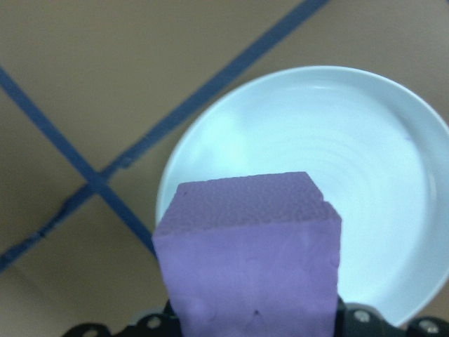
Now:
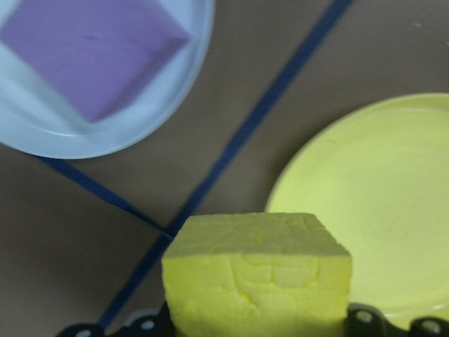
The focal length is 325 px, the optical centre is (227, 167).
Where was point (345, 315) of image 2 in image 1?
on the gripper
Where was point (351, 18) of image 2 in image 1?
out of view
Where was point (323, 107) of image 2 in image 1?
out of view
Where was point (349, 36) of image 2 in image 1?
out of view
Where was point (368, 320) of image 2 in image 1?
on the gripper
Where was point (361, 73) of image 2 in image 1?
out of view
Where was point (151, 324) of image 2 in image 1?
on the gripper
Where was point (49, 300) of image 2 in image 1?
out of view
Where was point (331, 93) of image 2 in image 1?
out of view
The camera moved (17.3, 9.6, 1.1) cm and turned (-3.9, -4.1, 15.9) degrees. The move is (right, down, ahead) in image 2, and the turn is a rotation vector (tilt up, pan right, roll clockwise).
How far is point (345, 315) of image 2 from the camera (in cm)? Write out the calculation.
Same point in image 1: it moves with the camera, so can't triangulate
Depth by eye ~ 11.2 cm
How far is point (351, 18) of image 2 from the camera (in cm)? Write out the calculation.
Same point in image 1: out of view, so can't triangulate
Depth by eye ~ 19.9 cm
